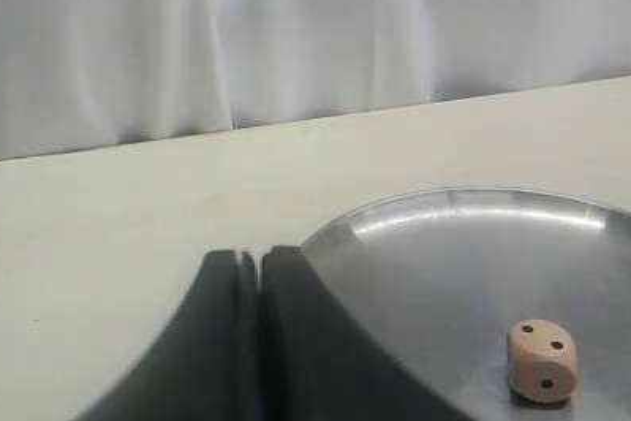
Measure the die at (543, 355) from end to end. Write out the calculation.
True span ≈ 3.9 cm
Edges: (543, 320), (543, 404)
Apparent span = 404 - 320 = 84 px
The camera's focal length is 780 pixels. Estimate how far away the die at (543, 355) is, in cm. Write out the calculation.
Distance from the camera = focal length · true span / apparent span = 780 · 3.9 / 84 = 36.2 cm
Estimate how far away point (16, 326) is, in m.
0.470
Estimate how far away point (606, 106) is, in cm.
68.5
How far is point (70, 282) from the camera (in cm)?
50.7
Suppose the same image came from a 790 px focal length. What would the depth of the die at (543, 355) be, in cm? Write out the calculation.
Distance from the camera = focal length · true span / apparent span = 790 · 3.9 / 84 = 36.7 cm
